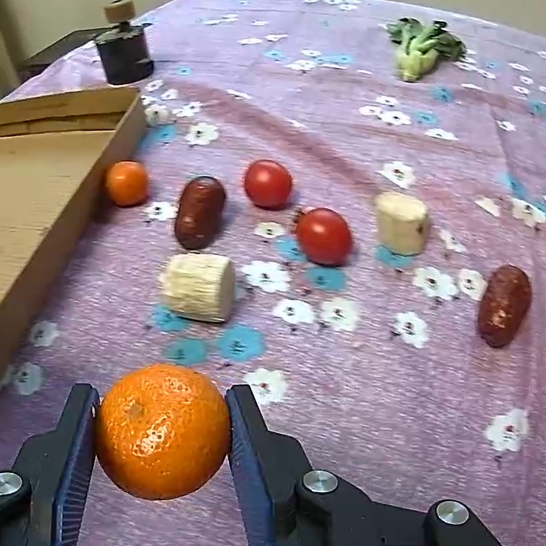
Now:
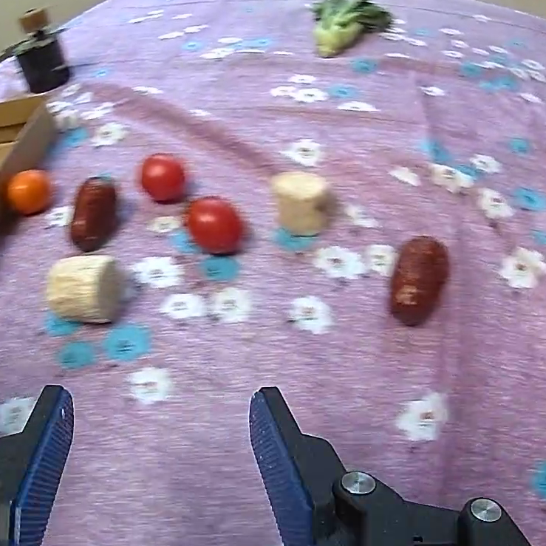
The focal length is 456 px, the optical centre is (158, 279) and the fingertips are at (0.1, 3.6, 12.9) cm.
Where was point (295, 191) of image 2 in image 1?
[398, 212]
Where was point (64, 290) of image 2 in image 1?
[183, 286]
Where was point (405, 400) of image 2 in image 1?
[492, 414]
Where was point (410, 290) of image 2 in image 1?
[501, 315]
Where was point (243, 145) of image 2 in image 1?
[341, 160]
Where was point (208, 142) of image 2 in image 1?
[304, 153]
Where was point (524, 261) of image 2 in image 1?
out of view
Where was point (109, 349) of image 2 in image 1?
[222, 348]
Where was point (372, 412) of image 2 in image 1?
[465, 423]
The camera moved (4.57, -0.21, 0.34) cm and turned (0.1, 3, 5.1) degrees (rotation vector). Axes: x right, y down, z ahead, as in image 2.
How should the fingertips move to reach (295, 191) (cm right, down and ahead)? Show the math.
Match in image 1: (398, 212)
Lens distortion: too large to triangulate
Depth ≈ 23.0 cm
Right of the camera ≈ 7.2 cm
Down from the camera ≈ -4.7 cm
Offset = (right, down, depth) − fingertips = (7.2, -4.7, 23.0) − (0.1, 3.6, 12.9) = (7.1, -8.3, 10.1) cm
Between the fingers? no
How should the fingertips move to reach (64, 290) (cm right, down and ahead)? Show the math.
Match in image 1: (183, 286)
Lens distortion: small
Corrected for the turn = (183, 286) rotated by (-0.1, -3, -5.1) degrees = (160, 286)
Shift in x = 160 − 64 = 96 px
Pixels from centre = 160 − 158 = 2 px
Depth = (focal length × move right − pixels from centre × move ahead) / shift = (456 × 4.57 − 2 × 0.34) / 96 = (2083.92 − 0.68) / 96 = 2083.24 / 96 = 21.7 cm
Right of the camera = (x − centre x) × depth / focal length = (64 − 158) × 21.7 / 456 = -4.5 cm
Down from the camera = (y − centre y) × depth / focal length = (290 − 279) × 21.7 / 456 = 0.5 cm
Offset = (right, down, depth) − fingertips = (-4.5, 0.5, 21.7) − (0.1, 3.6, 12.9) = (-4.6, -3.1, 8.8) cm
Between the fingers? no
